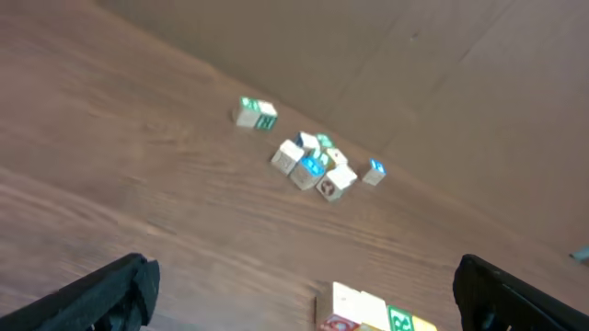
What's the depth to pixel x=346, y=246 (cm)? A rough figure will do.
~37cm.
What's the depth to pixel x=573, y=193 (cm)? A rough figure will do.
~70cm.
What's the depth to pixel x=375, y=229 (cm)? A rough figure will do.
~43cm.
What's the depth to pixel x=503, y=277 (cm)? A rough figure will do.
~8cm.
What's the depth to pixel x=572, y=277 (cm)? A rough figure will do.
~71cm.
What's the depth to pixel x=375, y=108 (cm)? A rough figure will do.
~60cm.
